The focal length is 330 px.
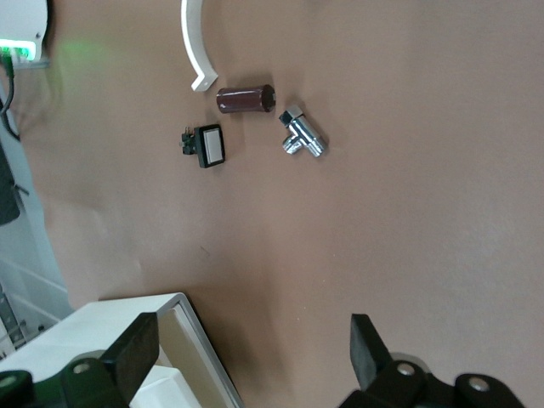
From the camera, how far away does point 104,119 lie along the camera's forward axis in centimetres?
52.7

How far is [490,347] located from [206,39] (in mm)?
460

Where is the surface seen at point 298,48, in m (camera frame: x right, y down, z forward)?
(0.024, -0.161, 0.331)

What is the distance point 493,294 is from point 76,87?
64.6 cm

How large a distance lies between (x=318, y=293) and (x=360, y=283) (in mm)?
64

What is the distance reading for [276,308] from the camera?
1.581 feet

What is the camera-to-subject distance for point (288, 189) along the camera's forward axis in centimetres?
39.8

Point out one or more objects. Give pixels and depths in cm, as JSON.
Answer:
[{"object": "brown cylinder", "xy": [244, 99], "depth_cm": 35.2}, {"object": "metal fitting", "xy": [303, 134], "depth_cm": 34.1}, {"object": "black switch", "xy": [208, 144], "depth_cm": 40.2}]

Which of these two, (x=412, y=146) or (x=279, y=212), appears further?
(x=279, y=212)

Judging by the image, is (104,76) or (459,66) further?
(104,76)

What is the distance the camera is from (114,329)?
53.1 cm

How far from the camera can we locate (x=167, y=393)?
1.240ft

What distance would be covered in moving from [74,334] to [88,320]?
4.6 cm

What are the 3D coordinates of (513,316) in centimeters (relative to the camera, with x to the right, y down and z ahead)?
(23.3, 10.6, 31.8)

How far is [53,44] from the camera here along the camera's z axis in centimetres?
52.7

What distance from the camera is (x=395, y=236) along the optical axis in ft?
1.149

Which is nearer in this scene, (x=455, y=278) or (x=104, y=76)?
(x=455, y=278)

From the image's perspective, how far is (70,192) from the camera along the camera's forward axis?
0.662 meters
